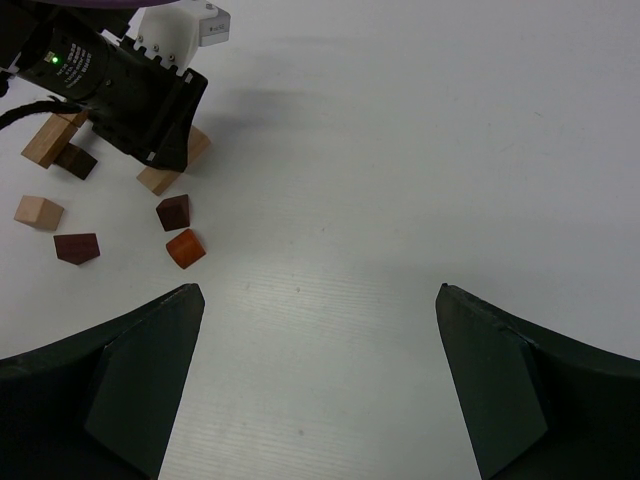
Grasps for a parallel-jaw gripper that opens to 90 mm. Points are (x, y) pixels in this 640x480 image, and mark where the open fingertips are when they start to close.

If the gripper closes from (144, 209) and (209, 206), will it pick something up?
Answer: Yes

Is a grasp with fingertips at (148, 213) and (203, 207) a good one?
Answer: Yes

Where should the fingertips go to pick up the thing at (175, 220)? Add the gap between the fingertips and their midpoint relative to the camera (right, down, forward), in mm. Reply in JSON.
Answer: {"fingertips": [[154, 213], [197, 207]], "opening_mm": 51, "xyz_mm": [-155, -30, 434]}

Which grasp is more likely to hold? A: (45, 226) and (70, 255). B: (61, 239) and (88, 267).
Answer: B

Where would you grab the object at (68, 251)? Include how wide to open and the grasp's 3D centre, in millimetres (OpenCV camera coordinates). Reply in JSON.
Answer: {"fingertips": [[69, 283], [81, 217]], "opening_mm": 77, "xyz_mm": [-267, 12, 433]}

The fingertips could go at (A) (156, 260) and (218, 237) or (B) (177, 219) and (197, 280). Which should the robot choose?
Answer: A

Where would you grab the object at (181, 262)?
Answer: [[166, 264], [208, 235]]

